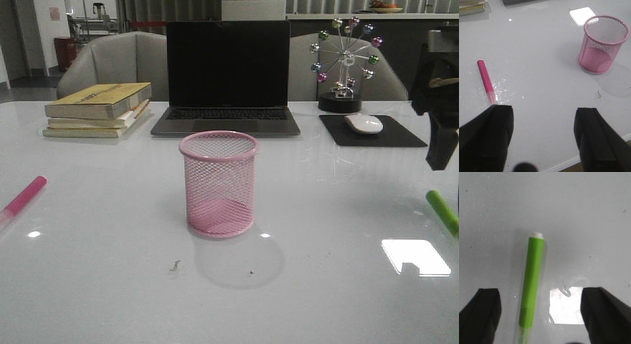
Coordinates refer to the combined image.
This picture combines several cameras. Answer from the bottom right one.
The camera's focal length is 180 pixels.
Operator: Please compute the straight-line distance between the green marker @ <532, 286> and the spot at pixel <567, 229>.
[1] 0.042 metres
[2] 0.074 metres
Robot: [2]
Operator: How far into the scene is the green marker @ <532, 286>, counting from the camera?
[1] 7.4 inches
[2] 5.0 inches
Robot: [1]
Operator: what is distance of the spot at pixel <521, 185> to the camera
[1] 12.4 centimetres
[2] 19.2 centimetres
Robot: [2]
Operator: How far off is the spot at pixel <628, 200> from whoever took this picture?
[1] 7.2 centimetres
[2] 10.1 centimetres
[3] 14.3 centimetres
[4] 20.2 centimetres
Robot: [4]
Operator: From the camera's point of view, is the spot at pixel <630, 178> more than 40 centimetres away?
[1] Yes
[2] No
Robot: [2]
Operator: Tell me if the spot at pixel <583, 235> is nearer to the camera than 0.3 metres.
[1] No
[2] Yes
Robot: [2]
